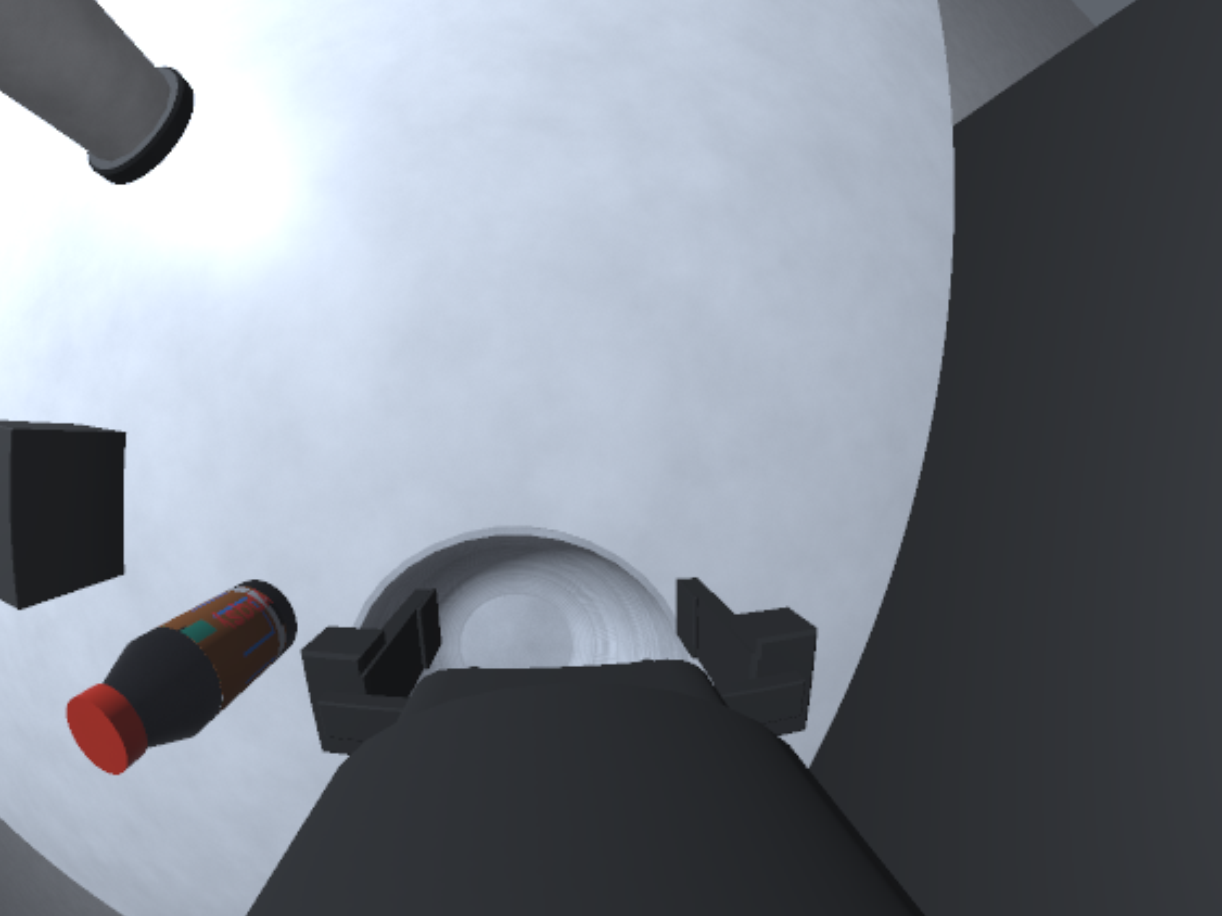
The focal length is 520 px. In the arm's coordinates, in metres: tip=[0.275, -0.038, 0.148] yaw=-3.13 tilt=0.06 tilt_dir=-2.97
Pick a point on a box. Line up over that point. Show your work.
Box: at (44, 509)
Spot straight below the gripper: (545, 562)
Gap right in the picture ~ -0.258 m
Gap up in the picture ~ 0.033 m
Picture right, in the arm's axes = (cos(yaw), sin(yaw)) = (cos(-3.13), sin(-3.13)) = (-1.000, -0.012)
Picture up, in the arm's axes = (-sin(yaw), cos(yaw)) = (0.012, -1.000)
Move = gap right * picture right + gap up * picture up = -0.258 * (-1.000, -0.012) + 0.033 * (0.012, -1.000) = (0.258, -0.030) m
New position = tip + move = (0.275, -0.038) + (0.258, -0.030) = (0.533, -0.068) m
Length of the move = sqrt(0.258**2 + (-0.030)**2) = 0.260 m
Lined up before the move (within 0.02 m)? 0.260 >= 0.02, so no
